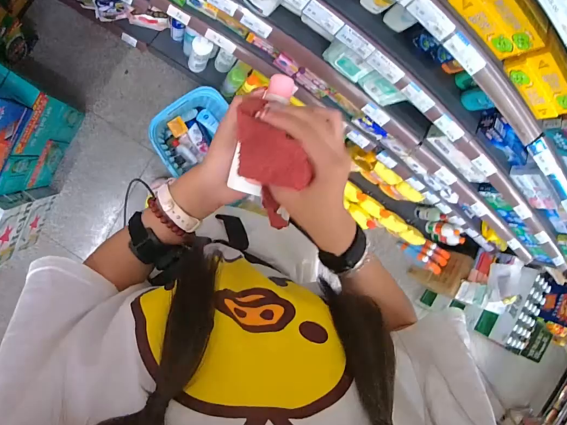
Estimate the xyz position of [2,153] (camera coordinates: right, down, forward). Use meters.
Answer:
(-0.783, -0.135, 0.682)

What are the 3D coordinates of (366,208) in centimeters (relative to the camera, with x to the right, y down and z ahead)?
(39.6, -1.6, 157.0)

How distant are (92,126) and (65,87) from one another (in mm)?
229

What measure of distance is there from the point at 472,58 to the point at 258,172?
0.427 metres

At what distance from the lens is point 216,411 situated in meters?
0.184

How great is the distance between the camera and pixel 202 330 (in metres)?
0.249

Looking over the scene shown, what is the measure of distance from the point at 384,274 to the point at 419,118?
24.20 inches

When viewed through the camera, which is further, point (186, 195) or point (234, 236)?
point (234, 236)

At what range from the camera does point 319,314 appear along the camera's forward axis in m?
0.296

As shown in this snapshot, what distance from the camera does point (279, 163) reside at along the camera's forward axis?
272mm

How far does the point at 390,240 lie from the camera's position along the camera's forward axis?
6.066ft

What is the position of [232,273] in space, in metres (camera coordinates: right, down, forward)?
(-0.054, 0.066, 0.355)

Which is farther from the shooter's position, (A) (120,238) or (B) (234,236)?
(B) (234,236)

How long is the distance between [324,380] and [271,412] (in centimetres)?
5.2

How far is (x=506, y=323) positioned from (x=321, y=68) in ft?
4.760

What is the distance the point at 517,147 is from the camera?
2.268ft

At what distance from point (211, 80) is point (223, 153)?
1114mm

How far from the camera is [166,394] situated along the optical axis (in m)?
0.189

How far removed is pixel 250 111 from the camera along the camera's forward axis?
0.949 feet

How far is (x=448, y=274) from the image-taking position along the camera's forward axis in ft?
5.248
